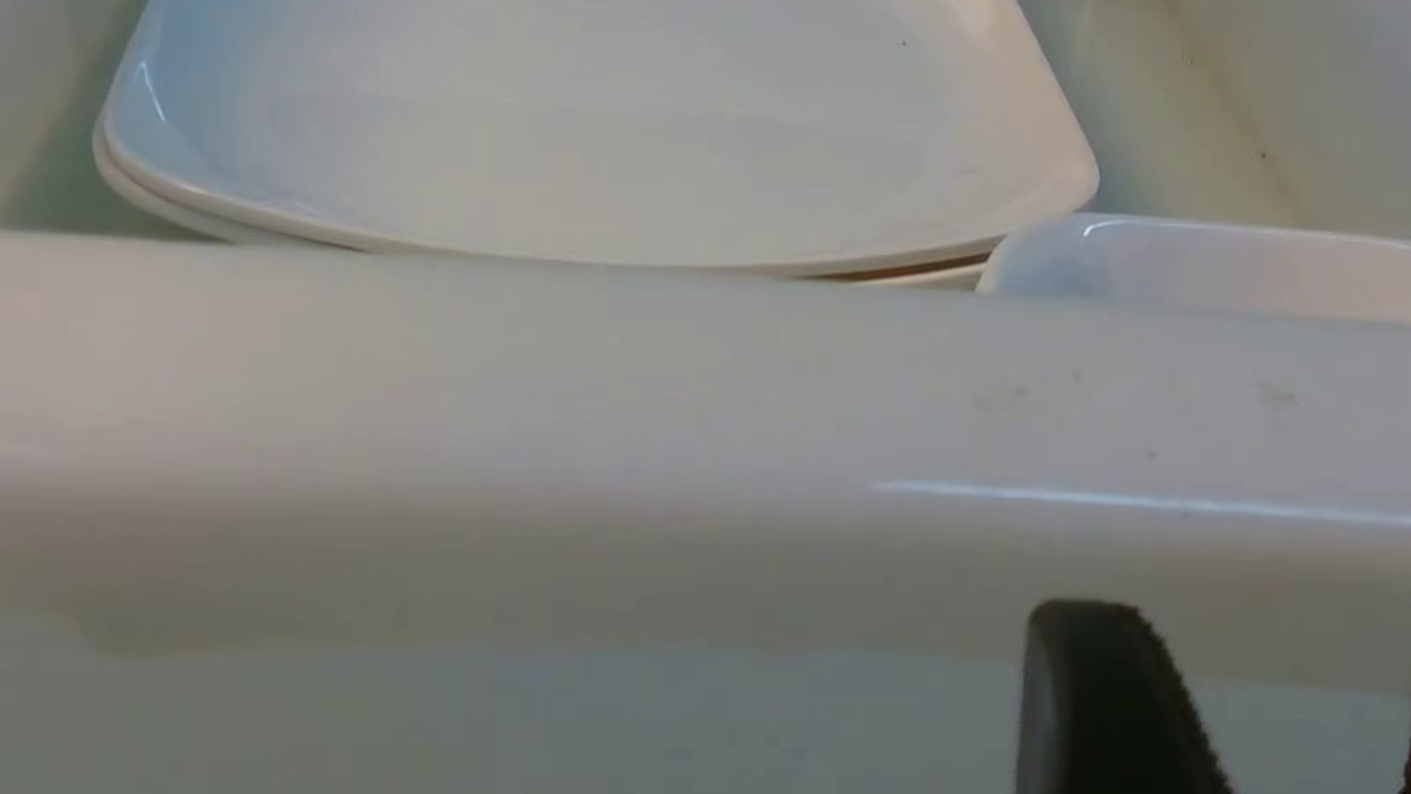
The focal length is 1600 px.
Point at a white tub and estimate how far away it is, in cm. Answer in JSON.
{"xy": [184, 600], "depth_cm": 12.8}
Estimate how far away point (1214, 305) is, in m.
0.308
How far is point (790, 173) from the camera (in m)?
0.395
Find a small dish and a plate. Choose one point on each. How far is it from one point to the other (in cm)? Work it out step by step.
Small dish: at (1141, 262), depth ≈ 30.9 cm
Plate: at (524, 52), depth ≈ 42.3 cm
Difference in the image plane ≈ 14.4 cm
Depth difference = 42.3 - 30.9 = 11.4 cm
Distance = sqrt(difference in the image plane^2 + depth difference^2) = sqrt(14.4^2 + 11.4^2) = 18.4 cm
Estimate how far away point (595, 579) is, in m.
0.128
